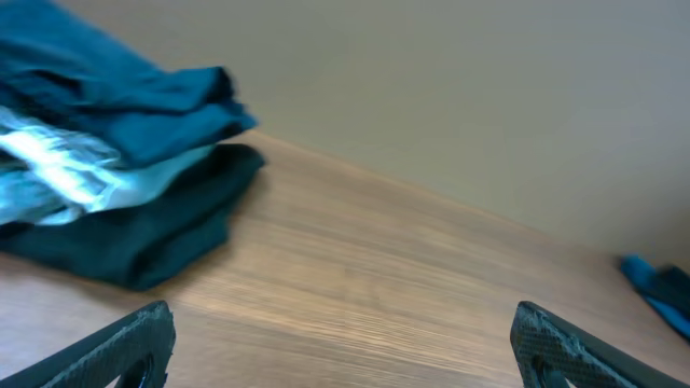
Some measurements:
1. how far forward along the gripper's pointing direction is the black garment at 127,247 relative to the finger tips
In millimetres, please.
133 millimetres
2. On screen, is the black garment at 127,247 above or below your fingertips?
above
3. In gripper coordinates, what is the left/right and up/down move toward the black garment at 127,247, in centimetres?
left 15.4 centimetres, then down 7.0 centimetres
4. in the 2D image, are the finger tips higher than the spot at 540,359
yes
